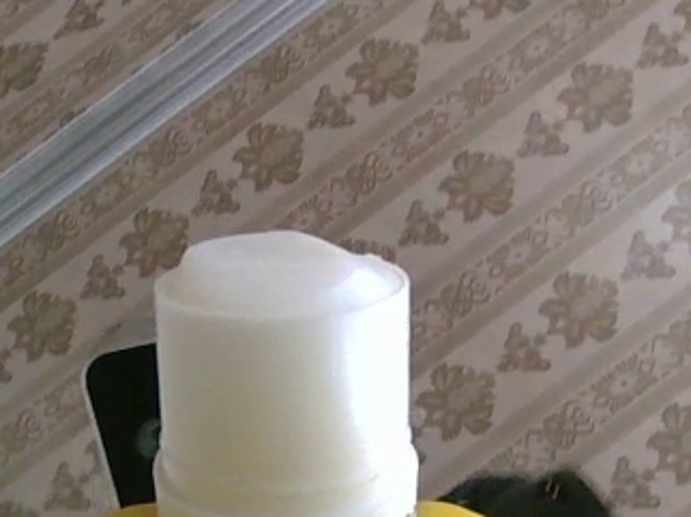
**Question:** Between the point at 505,513 and the point at 78,408, what's the distance, in centimeters? No need to be exact. Number only.
**Answer:** 58

**Question:** I'm wondering how far the point at 11,337 is from the point at 174,262. [centimeters] No need to be exact. Number only.
**Answer:** 17

**Question:** What distance separates the point at 505,513 from the camera, in centimeters? No need to be exact. Number only.
**Answer:** 26

**Question:** Depth reading at the point at 65,466, in centimeters? No need to be exact. Number only.
**Answer:** 75

**Question:** Report the depth value at the point at 174,262. [centimeters] No need to be exact. Number only.
**Answer:** 78

**Question:** Assess if the point at 11,337 is at a larger distance from the camera than the point at 393,374. Answer yes or no.
**Answer:** Yes.

